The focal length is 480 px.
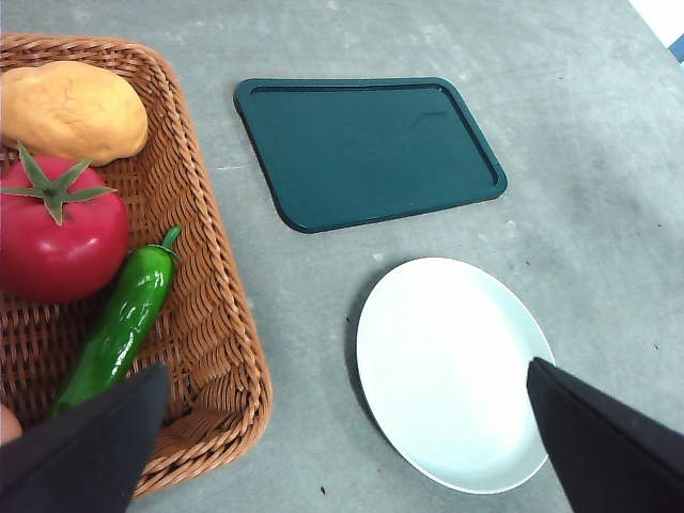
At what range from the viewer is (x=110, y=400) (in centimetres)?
10.1

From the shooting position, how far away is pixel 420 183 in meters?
0.483

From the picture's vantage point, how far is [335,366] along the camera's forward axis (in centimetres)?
36.5

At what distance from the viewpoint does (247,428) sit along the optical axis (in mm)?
262

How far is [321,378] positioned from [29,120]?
25.2 cm

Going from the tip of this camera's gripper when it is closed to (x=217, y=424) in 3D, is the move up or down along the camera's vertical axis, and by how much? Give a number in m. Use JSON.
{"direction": "down", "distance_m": 0.063}

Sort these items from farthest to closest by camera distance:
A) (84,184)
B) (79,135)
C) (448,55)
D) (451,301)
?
(448,55), (451,301), (79,135), (84,184)

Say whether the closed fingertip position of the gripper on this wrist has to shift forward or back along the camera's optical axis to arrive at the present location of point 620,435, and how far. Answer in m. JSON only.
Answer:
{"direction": "back", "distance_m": 0.038}

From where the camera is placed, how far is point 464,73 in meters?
0.609

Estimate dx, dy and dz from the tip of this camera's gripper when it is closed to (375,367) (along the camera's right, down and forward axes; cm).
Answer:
(1.9, 5.5, 24.8)

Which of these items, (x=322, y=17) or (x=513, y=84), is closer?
(x=322, y=17)

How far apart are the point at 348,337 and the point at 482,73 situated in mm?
421

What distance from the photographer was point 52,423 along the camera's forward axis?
0.300 feet

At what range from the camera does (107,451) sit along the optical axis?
0.317ft

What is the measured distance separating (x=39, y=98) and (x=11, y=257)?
112 millimetres

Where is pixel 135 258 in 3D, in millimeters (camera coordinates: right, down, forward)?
(-134, 1, 304)

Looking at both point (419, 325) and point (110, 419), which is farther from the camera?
point (419, 325)

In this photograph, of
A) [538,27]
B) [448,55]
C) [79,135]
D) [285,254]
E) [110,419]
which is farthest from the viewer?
[538,27]

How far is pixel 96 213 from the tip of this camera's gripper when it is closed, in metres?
0.203

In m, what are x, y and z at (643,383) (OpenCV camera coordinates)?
(0.290, 0.124, 0.481)

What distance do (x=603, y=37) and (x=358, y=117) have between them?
0.567 m

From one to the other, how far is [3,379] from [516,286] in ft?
1.353

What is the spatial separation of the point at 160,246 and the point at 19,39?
0.168m

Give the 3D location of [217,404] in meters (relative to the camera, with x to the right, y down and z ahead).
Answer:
(-0.078, 0.087, 0.286)

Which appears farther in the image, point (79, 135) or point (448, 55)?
point (448, 55)

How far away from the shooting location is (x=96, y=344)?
27.6 centimetres

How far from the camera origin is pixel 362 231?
17.06 inches
